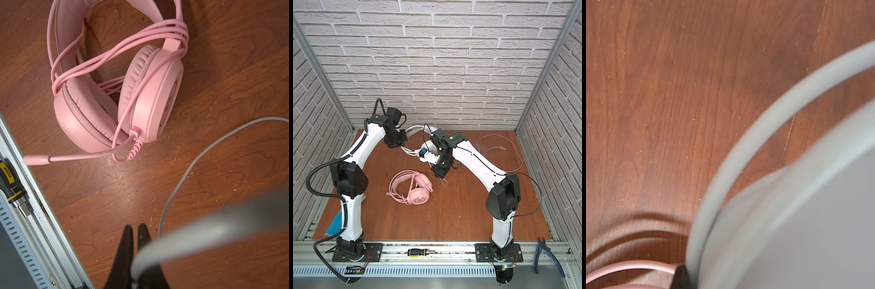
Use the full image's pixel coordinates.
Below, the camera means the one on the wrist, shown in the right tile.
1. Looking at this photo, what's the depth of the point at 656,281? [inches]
I'd estimate 10.7 in.
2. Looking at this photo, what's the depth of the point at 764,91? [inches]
I'd estimate 10.4 in.
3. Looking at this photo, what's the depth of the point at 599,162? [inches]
I'd estimate 8.8 in.
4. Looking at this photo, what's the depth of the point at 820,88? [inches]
I'd estimate 3.0 in.
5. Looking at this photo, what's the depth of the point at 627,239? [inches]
I'd estimate 9.8 in.
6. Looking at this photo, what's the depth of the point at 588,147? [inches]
I'd estimate 8.6 in.
